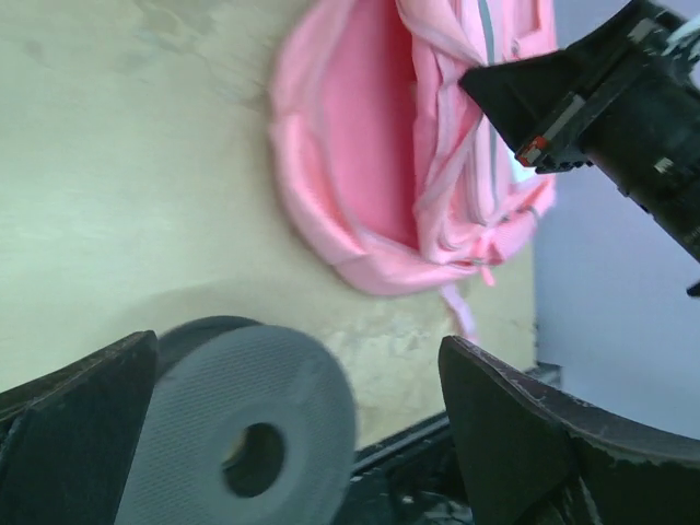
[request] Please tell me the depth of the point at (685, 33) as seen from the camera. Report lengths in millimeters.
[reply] roughly 248 mm
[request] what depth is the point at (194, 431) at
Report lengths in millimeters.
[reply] roughly 308 mm
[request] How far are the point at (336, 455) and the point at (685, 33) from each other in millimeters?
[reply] roughly 360 mm
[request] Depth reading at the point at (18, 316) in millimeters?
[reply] roughly 295 mm
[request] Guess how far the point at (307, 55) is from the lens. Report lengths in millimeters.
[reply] roughly 399 mm
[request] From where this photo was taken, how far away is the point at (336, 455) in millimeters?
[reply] roughly 391 mm
